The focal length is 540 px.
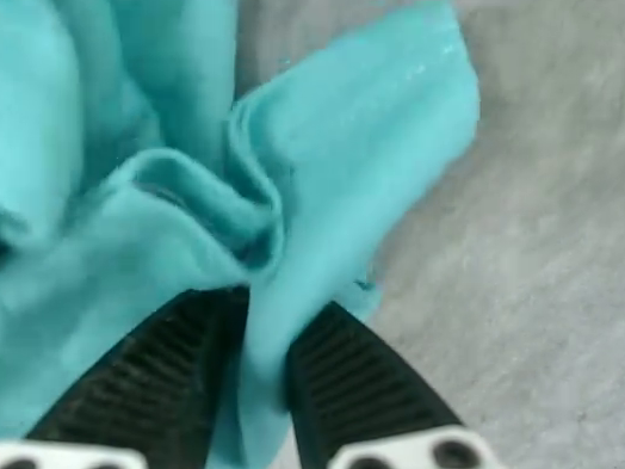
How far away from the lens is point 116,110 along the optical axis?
11.1cm

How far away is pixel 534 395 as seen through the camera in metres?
0.169

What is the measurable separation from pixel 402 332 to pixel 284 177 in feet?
0.198

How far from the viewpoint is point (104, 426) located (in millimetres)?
83

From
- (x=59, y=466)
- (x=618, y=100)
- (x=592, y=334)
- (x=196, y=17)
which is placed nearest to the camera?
(x=59, y=466)

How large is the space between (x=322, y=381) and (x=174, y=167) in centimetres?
5.1

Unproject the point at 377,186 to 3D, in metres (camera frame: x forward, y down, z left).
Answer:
(0.114, -0.010, -0.014)

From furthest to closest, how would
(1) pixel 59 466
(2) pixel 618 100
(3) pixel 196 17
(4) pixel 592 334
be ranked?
(4) pixel 592 334
(2) pixel 618 100
(3) pixel 196 17
(1) pixel 59 466

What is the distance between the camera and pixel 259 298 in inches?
4.59

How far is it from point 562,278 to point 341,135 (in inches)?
3.06

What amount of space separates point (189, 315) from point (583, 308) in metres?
0.110

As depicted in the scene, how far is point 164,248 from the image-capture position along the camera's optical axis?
0.118m

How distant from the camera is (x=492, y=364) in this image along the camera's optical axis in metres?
0.161

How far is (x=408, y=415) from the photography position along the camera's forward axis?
0.290 ft

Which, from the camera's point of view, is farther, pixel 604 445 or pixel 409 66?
pixel 604 445

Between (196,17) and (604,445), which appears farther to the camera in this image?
(604,445)

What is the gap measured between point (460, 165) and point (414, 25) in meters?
0.036

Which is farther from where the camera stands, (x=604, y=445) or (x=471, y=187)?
(x=604, y=445)

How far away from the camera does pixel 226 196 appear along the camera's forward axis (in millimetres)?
113

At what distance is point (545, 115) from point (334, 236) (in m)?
0.058

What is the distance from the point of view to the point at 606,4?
11.8 cm

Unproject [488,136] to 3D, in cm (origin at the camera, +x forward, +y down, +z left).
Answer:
(12.9, -2.3, -4.1)

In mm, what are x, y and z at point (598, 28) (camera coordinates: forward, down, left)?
(121, -45, -62)
